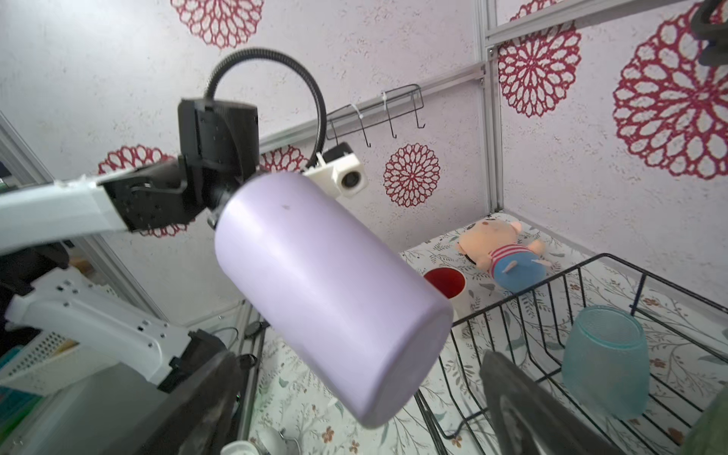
Can you tell how far the surface at 165,236 is from the camera? Reply in plain English.
=> It's about 24.7in away.
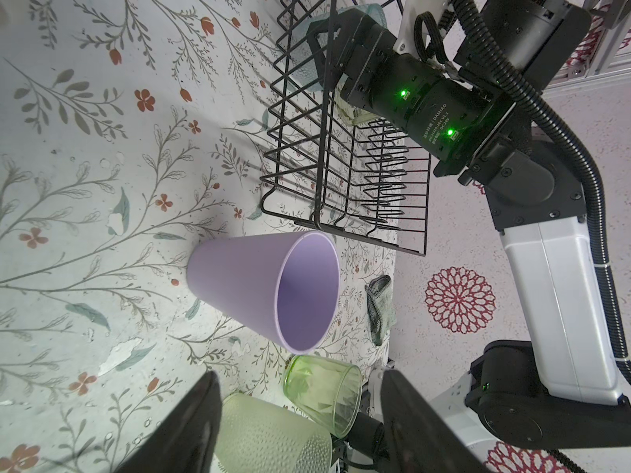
Can you tell how far the surface at 237,177 is from the camera? Reply in plain English.
=> It's about 11.7in away.
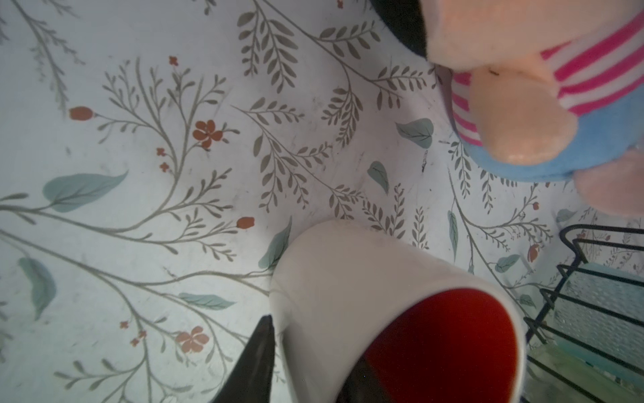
Can you tell how far the surface at 513,135 is from the camera? Reply in plain English.
=> It's about 3.7in away.
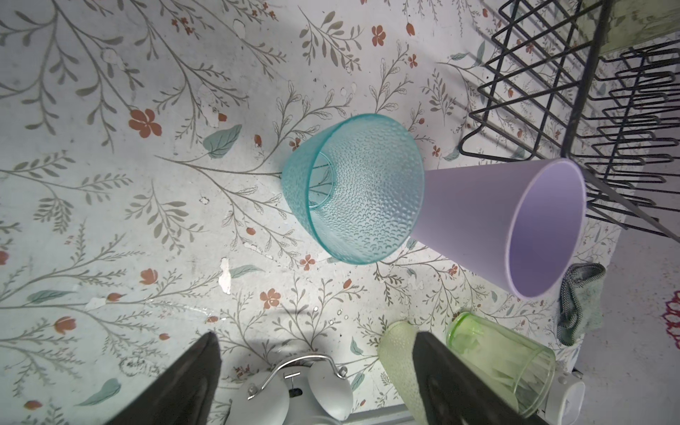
Can you tell how far the surface at 551,268 is from the camera? Reply in plain English.
=> It's about 6.7in away.
